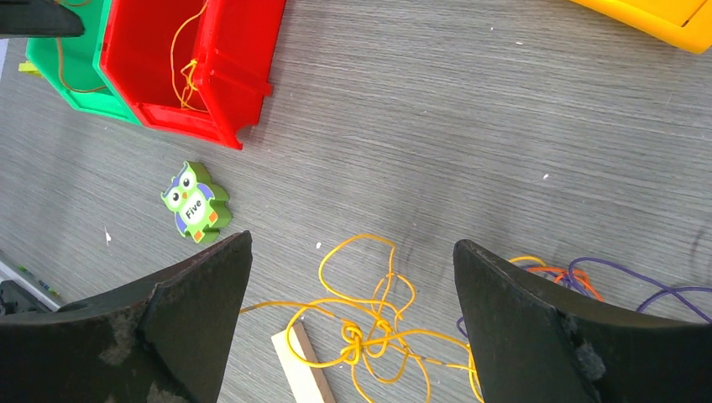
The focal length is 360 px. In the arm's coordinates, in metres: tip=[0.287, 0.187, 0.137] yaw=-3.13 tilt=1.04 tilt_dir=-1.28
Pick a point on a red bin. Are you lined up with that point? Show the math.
Red bin: at (226, 41)
Going straight down, the gripper lands at: (426, 240)
Error right in the image ≈ -0.130 m
Error up in the image ≈ 0.148 m
Image right, in the arm's axes = (cos(yaw), sin(yaw)) = (cos(-3.13), sin(-3.13)) = (-1.000, -0.012)
Image up, in the arm's axes = (-sin(yaw), cos(yaw)) = (0.012, -1.000)
Move = error right * image right + error up * image up = -0.130 * (-1.000, -0.012) + 0.148 * (0.012, -1.000) = (0.132, -0.146) m
New position = tip + move = (0.287, 0.187) + (0.132, -0.146) = (0.419, 0.041) m
Length of the move = sqrt(0.132^2 + (-0.146)^2) = 0.197 m
Lined up (within 0.02 m)? 0.197 >= 0.02, so no
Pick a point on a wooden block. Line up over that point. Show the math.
Wooden block: at (317, 384)
Going straight down, the gripper lands at: (426, 240)
Error right in the image ≈ -0.084 m
Error up in the image ≈ -0.110 m
Image right, in the arm's axes = (cos(yaw), sin(yaw)) = (cos(-3.13), sin(-3.13)) = (-1.000, -0.012)
Image up, in the arm's axes = (-sin(yaw), cos(yaw)) = (0.012, -1.000)
Move = error right * image right + error up * image up = -0.084 * (-1.000, -0.012) + (-0.110) * (0.012, -1.000) = (0.083, 0.111) m
New position = tip + move = (0.287, 0.187) + (0.083, 0.111) = (0.370, 0.298) m
Length of the move = sqrt(0.083^2 + 0.111^2) = 0.139 m
Already lined up (within 0.02 m)? 0.139 >= 0.02, so no
